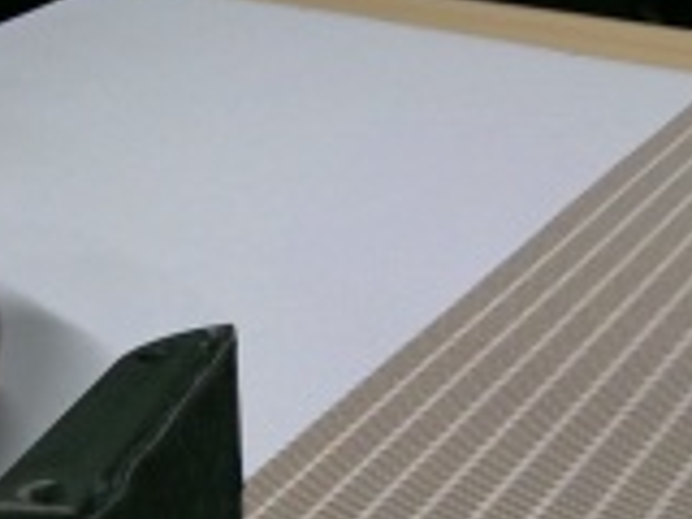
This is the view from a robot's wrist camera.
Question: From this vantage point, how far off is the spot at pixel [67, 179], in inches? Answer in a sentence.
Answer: The estimated depth of the spot at pixel [67, 179] from the camera is 18in.

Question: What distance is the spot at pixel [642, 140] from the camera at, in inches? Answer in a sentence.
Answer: From the lens, the spot at pixel [642, 140] is about 15in away.

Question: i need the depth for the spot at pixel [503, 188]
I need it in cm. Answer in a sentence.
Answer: Looking through the camera, the spot at pixel [503, 188] is about 38cm away.

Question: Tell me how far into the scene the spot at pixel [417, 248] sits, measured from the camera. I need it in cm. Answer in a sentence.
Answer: The range from the camera to the spot at pixel [417, 248] is 35cm.

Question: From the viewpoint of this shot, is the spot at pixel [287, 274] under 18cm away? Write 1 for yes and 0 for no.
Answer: 0

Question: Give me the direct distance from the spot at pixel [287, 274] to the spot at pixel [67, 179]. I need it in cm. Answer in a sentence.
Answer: distance from the spot at pixel [287, 274] to the spot at pixel [67, 179] is roughly 15cm

